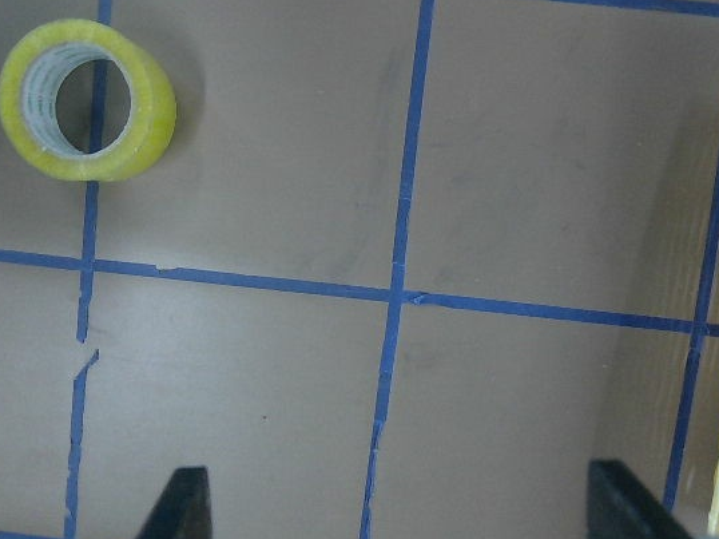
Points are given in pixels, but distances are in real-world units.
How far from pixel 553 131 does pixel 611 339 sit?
0.167 meters

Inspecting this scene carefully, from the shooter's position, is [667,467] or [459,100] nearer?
[459,100]

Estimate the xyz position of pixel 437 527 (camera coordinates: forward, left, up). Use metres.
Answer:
(0.509, -0.063, -0.209)

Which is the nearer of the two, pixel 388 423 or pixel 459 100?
pixel 459 100

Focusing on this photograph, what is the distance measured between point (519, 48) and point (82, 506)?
0.504 m

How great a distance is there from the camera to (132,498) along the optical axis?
51.1 centimetres

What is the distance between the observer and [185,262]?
0.484 m

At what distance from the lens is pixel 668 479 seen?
0.499 m

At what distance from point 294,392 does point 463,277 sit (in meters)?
0.162

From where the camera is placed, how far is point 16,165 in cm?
47.5

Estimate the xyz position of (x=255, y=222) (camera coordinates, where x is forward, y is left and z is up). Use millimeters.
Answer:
(479, 81, 36)

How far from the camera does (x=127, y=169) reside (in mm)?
443

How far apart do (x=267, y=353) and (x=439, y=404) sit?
14.2 cm

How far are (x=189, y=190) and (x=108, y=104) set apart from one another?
0.292 feet

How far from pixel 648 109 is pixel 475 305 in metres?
0.197

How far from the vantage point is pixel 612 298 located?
48.2 centimetres

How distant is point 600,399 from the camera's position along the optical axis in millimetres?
492

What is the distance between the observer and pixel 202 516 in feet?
0.453

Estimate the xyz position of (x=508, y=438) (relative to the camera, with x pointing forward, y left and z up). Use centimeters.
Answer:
(49.8, -11.9, -13.4)

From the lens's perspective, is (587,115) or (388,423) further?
(388,423)

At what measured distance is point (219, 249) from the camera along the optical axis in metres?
0.482
